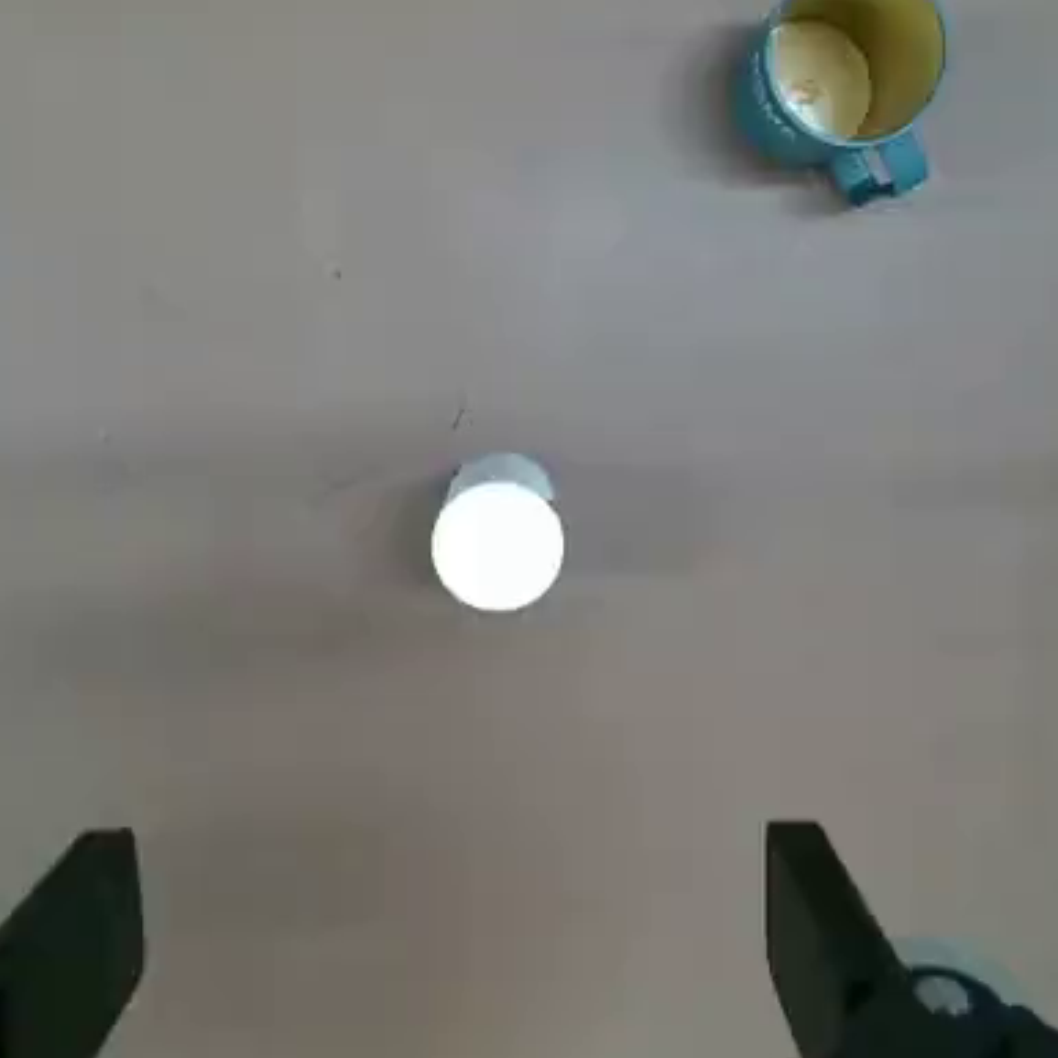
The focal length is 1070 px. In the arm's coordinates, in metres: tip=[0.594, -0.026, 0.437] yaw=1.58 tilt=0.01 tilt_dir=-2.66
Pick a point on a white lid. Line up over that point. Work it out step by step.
White lid: at (501, 534)
Where the gripper would land: (507, 510)
Error right in the image ≈ -0.003 m
Error up in the image ≈ -0.010 m
Image right, in the arm's axes = (cos(yaw), sin(yaw)) = (cos(1.58), sin(1.58)) = (-0.009, 1.000)
Image up, in the arm's axes = (-sin(yaw), cos(yaw)) = (-1.000, -0.009)
Move = error right × image right + error up × image up = -0.003 × (-0.009, 1.000) + (-0.010) × (-1.000, -0.009) = (0.010, -0.003) m
Target = tip + move = (0.594, -0.026) + (0.010, -0.003) = (0.604, -0.029) m
Distance to move = √(0.010² + (-0.003)²) = 0.010 m
Already lined up (within 0.02 m)? 0.010 < 0.02, so yes
